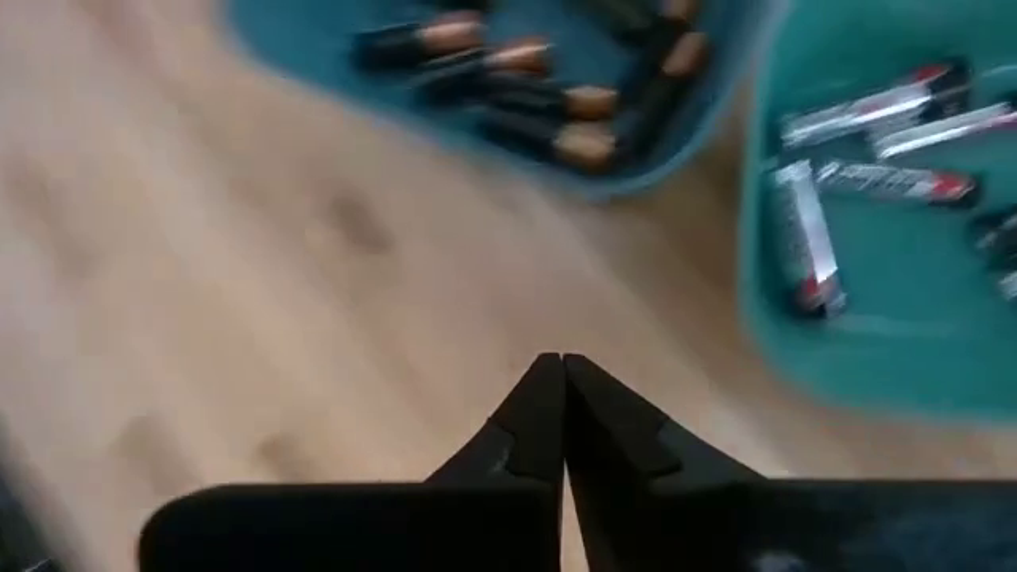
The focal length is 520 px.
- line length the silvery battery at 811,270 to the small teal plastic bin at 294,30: 22.8 centimeters
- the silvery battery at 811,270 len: 5.1 centimeters
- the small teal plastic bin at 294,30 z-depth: 22.3 centimeters
